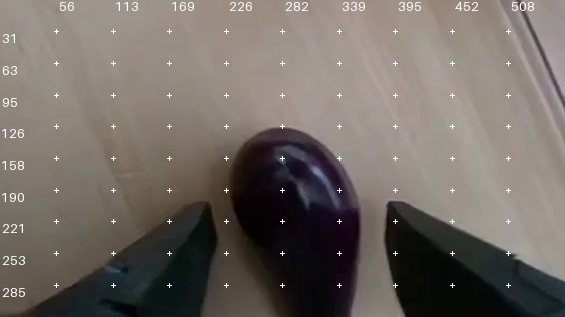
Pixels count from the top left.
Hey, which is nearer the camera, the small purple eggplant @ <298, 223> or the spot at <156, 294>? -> The spot at <156, 294>
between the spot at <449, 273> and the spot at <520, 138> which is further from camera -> The spot at <520, 138>
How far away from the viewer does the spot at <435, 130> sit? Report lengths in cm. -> 11.9 centimetres
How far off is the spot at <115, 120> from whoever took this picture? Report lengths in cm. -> 10.0 centimetres
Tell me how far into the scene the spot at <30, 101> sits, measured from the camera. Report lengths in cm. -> 9.6 centimetres
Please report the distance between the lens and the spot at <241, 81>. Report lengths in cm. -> 10.7 centimetres
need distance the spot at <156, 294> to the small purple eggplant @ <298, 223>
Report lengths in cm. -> 3.5 centimetres
